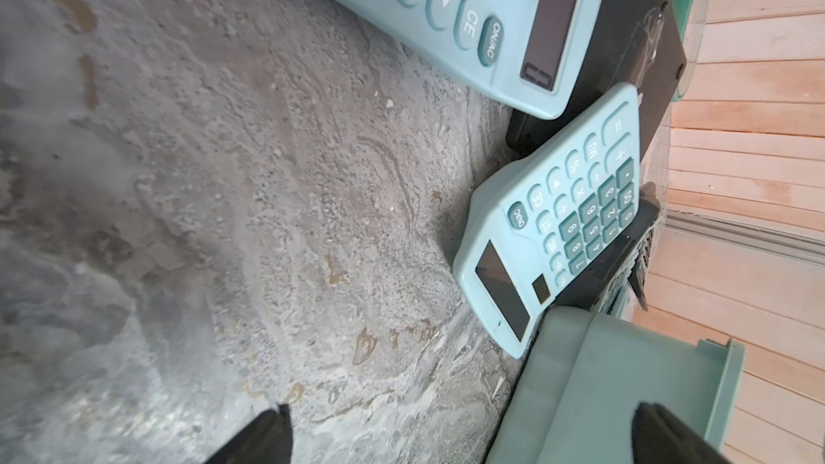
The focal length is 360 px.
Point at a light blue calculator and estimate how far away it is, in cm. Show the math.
Location: (554, 205)
Edges: (471, 306), (637, 102)
Apparent span = √((637 - 471)² + (306 - 102)²) = 263 px
Physical span ≈ 14.2 cm
Distance from the camera = focal length × physical span / apparent span = 360 × 14.2 / 263 = 19.4 cm
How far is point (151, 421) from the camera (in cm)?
10.4
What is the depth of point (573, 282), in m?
0.312
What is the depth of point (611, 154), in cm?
21.0
